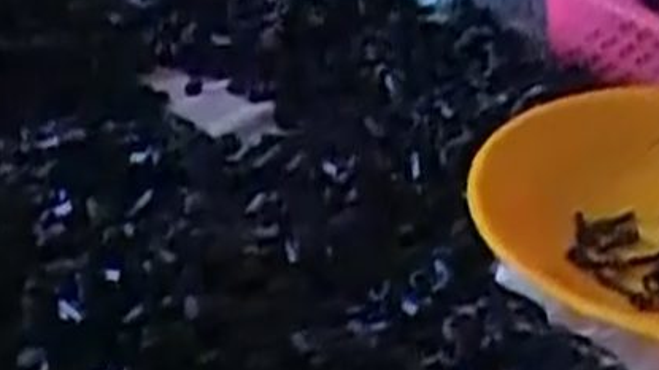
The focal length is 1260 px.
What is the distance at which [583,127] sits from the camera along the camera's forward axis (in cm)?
73.7

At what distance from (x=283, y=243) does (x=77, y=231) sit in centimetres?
9.9

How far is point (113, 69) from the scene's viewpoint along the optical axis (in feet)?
2.771

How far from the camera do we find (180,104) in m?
0.833

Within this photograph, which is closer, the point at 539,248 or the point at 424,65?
the point at 539,248

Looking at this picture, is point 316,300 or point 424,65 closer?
point 316,300

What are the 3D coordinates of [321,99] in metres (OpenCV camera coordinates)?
(-0.005, -0.056, 0.829)

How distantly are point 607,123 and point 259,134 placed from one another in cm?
21.5

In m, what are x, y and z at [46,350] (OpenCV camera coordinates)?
(-0.119, 0.070, 0.539)

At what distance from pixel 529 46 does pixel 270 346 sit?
372 mm

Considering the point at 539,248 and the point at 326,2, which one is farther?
the point at 326,2

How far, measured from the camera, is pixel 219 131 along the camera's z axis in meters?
0.791

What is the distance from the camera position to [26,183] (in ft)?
2.151

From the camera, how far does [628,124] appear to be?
74.2cm

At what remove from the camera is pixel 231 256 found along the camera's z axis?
0.607 metres

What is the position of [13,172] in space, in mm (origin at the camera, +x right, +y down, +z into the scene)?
(-163, -7, 666)

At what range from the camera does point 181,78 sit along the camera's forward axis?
0.867m

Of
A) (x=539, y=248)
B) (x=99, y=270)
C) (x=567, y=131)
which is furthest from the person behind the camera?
(x=567, y=131)

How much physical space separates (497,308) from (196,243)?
0.484 ft

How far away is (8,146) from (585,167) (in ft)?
1.042

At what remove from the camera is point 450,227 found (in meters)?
0.685

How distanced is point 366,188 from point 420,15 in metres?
0.202

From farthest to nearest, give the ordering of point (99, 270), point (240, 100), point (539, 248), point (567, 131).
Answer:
point (240, 100) → point (567, 131) → point (539, 248) → point (99, 270)
